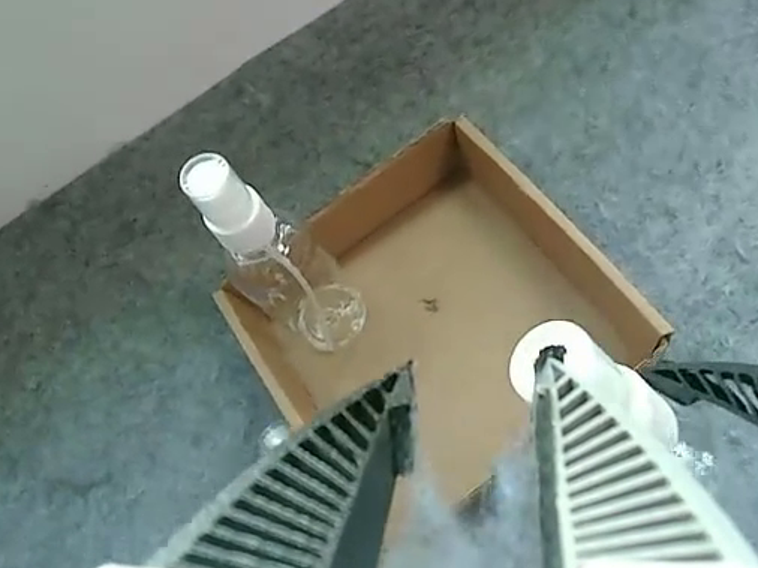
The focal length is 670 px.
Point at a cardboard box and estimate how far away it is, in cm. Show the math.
Pixel: (564, 224)
Opposite edges: (343, 193), (522, 430)
Span in pixels = sqrt((522 - 343)^2 + (430 - 193)^2) = 297 px
Real span: about 14.2 cm
Depth = focal length * real span / span in pixels = 670 * 14.2 / 297 = 32.0 cm
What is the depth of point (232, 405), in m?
0.342
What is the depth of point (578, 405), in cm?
11.2
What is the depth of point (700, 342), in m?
0.307
